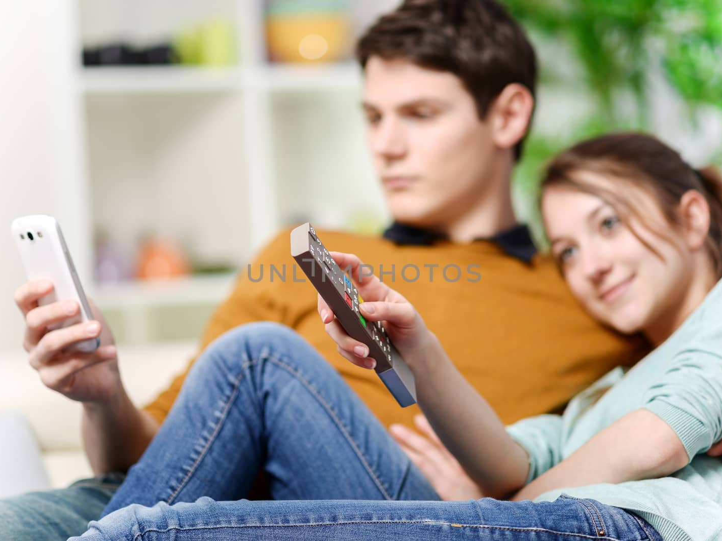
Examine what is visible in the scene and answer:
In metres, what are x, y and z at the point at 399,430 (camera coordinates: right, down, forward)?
(0.05, 0.22, 1.11)

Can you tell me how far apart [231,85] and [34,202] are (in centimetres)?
69

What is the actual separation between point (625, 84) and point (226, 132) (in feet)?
4.09

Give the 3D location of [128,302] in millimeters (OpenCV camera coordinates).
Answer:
(-689, 94, 2378)

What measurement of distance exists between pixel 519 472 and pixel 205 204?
187cm

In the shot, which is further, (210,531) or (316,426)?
(316,426)

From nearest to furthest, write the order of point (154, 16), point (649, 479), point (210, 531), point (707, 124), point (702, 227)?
point (210, 531), point (649, 479), point (702, 227), point (707, 124), point (154, 16)

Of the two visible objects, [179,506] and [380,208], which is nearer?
[179,506]

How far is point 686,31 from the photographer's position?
2.20m

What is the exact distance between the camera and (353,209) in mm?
2772

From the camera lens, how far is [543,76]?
2.53 m

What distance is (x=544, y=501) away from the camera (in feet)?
2.57

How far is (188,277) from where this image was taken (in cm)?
254

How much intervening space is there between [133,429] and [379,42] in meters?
0.72

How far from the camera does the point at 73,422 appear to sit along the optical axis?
4.31ft

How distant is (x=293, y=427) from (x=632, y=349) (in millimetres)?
581

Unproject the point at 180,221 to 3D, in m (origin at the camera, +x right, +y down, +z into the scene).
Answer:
(-0.61, -0.16, 2.71)

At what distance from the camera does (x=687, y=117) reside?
2.34 metres

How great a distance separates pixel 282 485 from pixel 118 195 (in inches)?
75.7

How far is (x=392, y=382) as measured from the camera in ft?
2.57

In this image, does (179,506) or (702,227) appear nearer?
(179,506)

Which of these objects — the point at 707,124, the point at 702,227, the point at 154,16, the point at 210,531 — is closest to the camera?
the point at 210,531

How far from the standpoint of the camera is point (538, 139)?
2368mm
